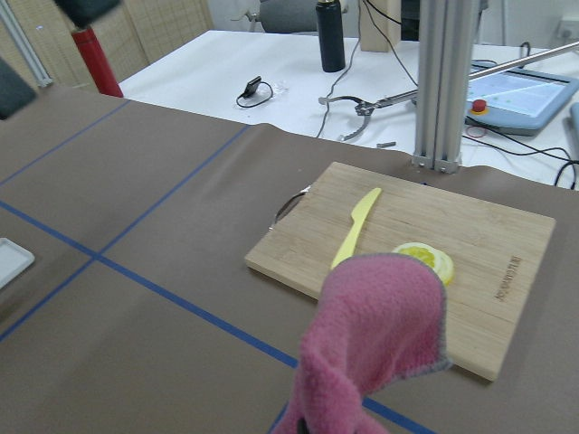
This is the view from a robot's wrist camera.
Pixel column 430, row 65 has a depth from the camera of 21.7 inches.
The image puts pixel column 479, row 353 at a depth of 16.5 inches.
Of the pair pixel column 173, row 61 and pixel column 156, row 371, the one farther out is pixel column 173, row 61.
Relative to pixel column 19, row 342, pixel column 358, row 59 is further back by 28.0 inches.
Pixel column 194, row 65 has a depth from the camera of 57.5 inches.
